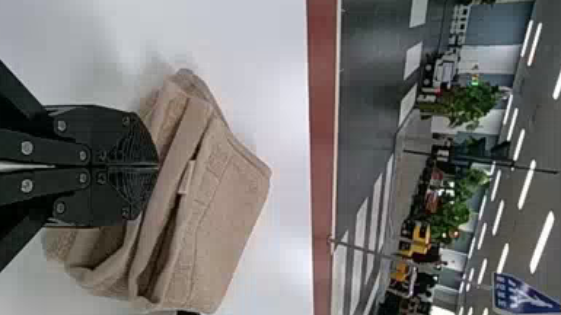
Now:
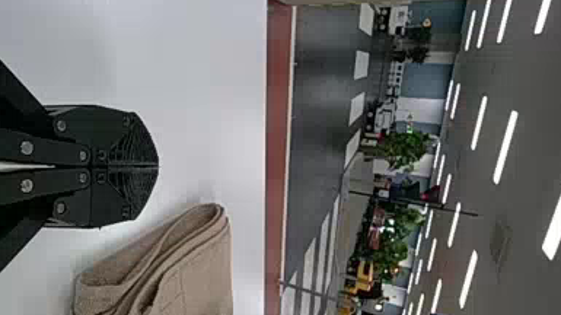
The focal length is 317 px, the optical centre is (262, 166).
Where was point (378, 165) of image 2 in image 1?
[436, 123]
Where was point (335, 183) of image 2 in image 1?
[388, 142]
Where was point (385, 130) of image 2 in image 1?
[446, 84]
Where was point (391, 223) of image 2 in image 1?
[451, 186]
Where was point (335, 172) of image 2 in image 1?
[388, 131]
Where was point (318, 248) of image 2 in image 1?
[370, 209]
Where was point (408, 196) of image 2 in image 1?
[472, 154]
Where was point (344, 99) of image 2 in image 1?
[398, 52]
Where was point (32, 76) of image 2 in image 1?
out of view
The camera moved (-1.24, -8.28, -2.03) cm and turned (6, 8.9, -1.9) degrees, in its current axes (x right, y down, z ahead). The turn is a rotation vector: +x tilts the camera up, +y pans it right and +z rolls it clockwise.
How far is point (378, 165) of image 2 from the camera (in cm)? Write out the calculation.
In image 1: (436, 123)
Lens distortion: small
Without the rotation = (436, 123) rotated by (-6, -8.9, 1.9) degrees = (376, 163)
Parallax in x = 376 - 378 = -2 px, too small to triangulate
Depth: about 923.2 cm
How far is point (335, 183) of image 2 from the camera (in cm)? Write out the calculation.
In image 1: (388, 142)
Lens distortion: small
Without the rotation = (388, 142) rotated by (-6, -8.9, 1.9) degrees = (334, 179)
Parallax in y = 179 - 183 = -4 px, too small to triangulate
Depth: about 601.7 cm
